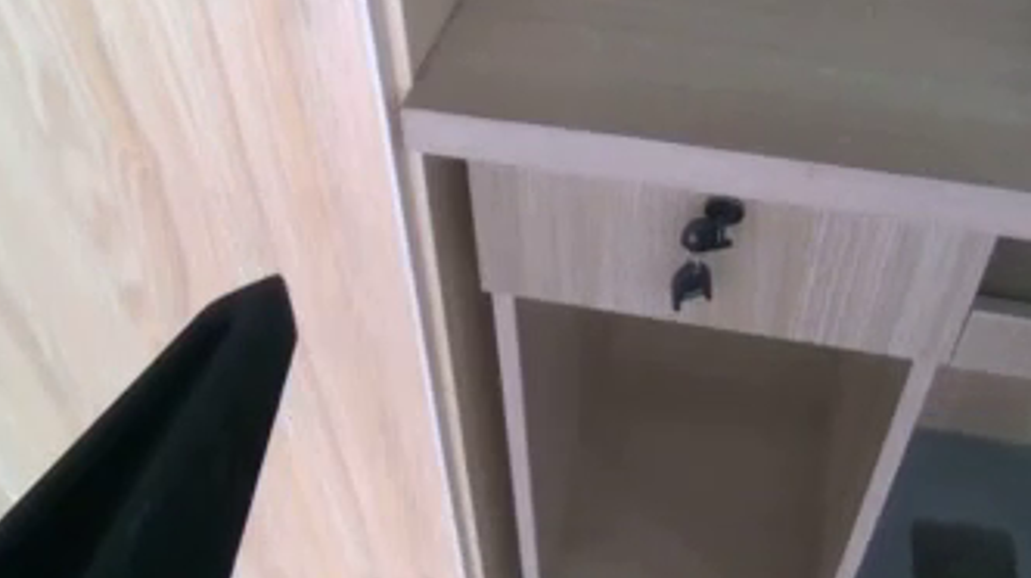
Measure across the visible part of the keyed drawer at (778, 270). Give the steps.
Physical size ≈ 26.6 cm
Opposite edges: (477, 228), (941, 294)
Size in pixels = √((941 - 477)² + (294 - 228)²) = 469 px
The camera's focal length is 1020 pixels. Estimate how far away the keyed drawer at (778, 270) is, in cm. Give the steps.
Depth = focal length × physical size / size in pixels = 1020 × 26.6 / 469 = 57.9 cm
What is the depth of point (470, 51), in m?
0.561
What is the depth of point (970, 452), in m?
1.185
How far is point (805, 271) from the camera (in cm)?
57.1
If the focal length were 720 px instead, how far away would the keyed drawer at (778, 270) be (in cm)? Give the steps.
Depth = focal length × physical size / size in pixels = 720 × 26.6 / 469 = 40.8 cm
